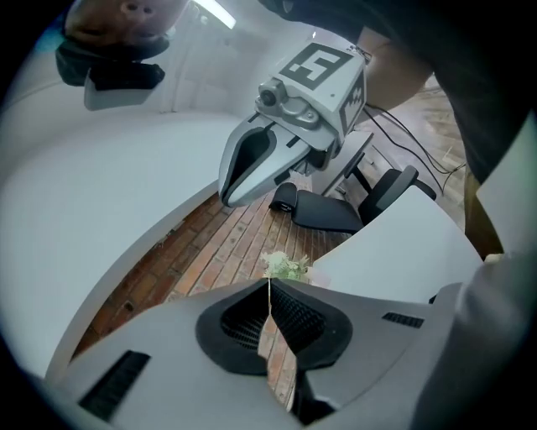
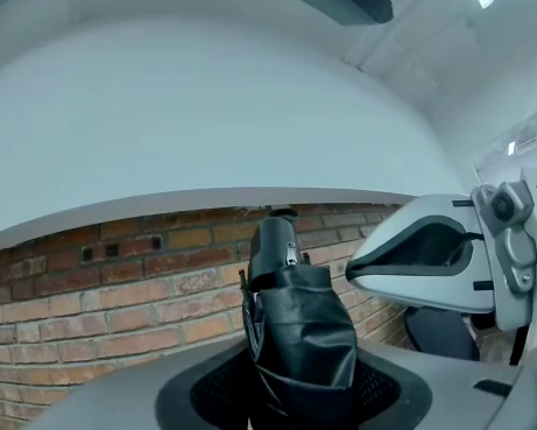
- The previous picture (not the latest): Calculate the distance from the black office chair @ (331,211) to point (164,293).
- 89.2 centimeters
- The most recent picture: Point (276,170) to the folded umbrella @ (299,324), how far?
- 38.7 centimeters
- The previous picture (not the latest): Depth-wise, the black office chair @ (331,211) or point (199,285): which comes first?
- Point (199,285)
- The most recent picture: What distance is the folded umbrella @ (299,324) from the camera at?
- 6.5 centimeters
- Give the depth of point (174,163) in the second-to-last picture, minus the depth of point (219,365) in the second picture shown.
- 44.1 centimeters
